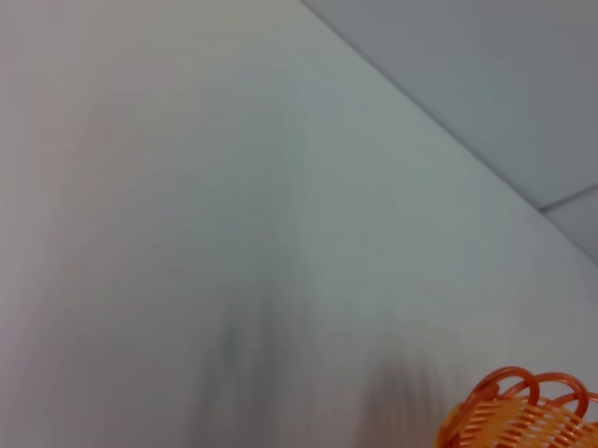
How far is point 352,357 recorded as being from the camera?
9.72 inches

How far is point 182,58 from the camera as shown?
0.823 ft

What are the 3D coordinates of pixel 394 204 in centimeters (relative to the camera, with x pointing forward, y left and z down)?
(33.6, -6.0, -1.3)

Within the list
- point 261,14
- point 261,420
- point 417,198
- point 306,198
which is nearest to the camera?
point 261,420

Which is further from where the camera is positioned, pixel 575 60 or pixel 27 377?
pixel 575 60

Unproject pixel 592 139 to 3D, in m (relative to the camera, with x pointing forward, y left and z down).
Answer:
(0.452, -0.236, -0.069)

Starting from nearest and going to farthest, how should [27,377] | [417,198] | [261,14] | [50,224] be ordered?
1. [27,377]
2. [50,224]
3. [261,14]
4. [417,198]

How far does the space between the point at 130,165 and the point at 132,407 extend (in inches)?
3.29

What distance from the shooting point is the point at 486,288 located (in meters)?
0.380

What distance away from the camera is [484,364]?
1.088ft

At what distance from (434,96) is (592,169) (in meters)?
0.165

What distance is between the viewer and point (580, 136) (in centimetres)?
45.0

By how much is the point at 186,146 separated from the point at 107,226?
5.6 cm

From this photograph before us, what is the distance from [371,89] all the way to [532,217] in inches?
9.07

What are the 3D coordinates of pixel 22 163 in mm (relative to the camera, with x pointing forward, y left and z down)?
(173, 81, -19)

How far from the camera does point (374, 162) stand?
1.118 feet

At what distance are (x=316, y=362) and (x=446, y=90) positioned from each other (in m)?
0.266

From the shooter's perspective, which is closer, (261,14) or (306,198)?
(306,198)

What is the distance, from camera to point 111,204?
0.190 meters

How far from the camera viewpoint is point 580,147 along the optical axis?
461mm

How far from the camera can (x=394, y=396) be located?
0.844 feet

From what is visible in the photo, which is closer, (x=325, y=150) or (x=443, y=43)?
(x=325, y=150)

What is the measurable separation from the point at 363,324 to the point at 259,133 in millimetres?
102
